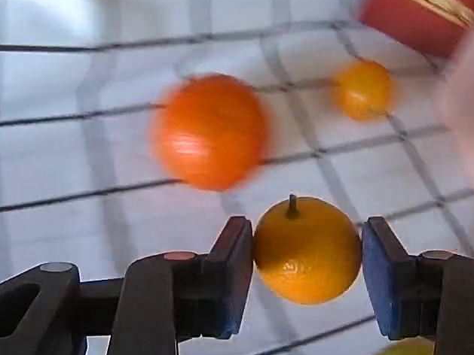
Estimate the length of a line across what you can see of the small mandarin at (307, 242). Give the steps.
Physical size ≈ 2.7 cm
Endpoints: (307, 196), (307, 304)
Size in pixels = 304 - 196 = 108 px
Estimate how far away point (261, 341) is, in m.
0.193
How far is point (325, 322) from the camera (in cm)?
20.4
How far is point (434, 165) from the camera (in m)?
0.273
